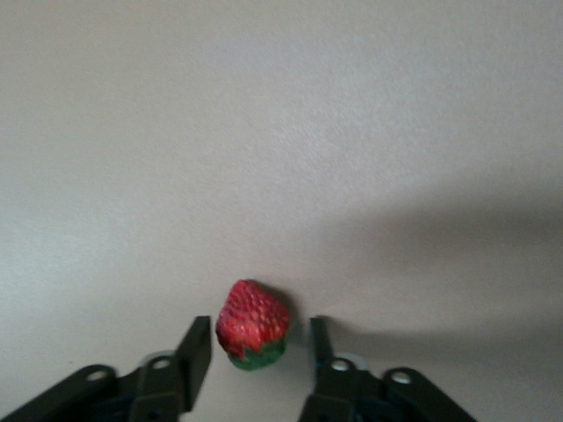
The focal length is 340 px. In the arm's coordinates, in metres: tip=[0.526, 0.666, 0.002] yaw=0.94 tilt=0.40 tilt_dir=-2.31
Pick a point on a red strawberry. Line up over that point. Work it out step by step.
Red strawberry: pixel (252, 323)
Spot straight below the gripper: (261, 336)
Gap right in the image ~ 0.003 m
Gap up in the image ~ 0.012 m
Image right, in the arm's axes = (cos(yaw), sin(yaw)) = (cos(0.94), sin(0.94)) = (0.590, 0.808)
Image up, in the arm's axes = (-sin(yaw), cos(yaw)) = (-0.808, 0.590)
Move = gap right * image right + gap up * image up = 0.003 * (0.590, 0.808) + 0.012 * (-0.808, 0.590) = (-0.008, 0.010) m
Goal = tip + move = (0.526, 0.666) + (-0.008, 0.010) = (0.518, 0.676) m
Length of the move = sqrt((-0.008)**2 + 0.010**2) = 0.013 m
Lined up already (within 0.02 m)? 0.013 < 0.02, so yes
